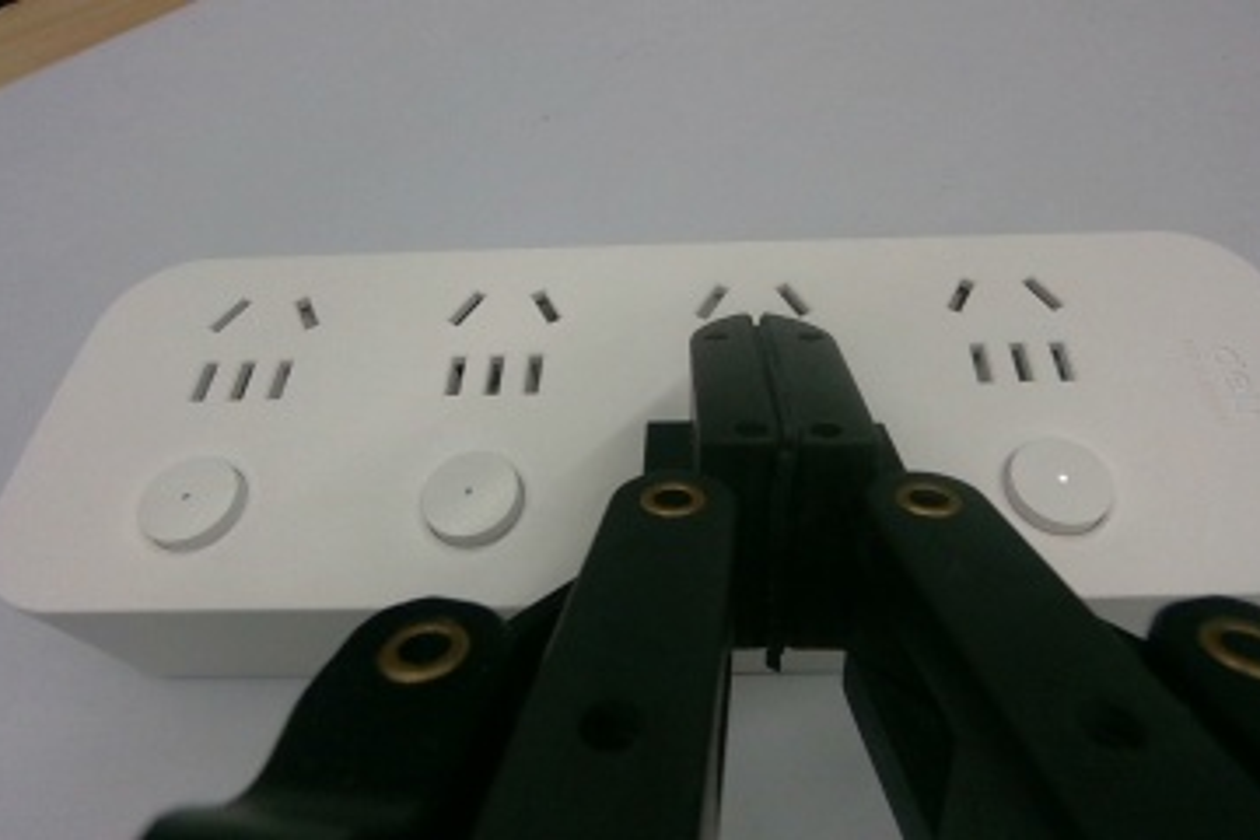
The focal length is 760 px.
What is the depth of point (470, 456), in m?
0.114
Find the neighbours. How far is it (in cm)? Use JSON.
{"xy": [474, 498], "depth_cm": 11.0}
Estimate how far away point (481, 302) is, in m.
0.133
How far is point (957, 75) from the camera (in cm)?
21.4
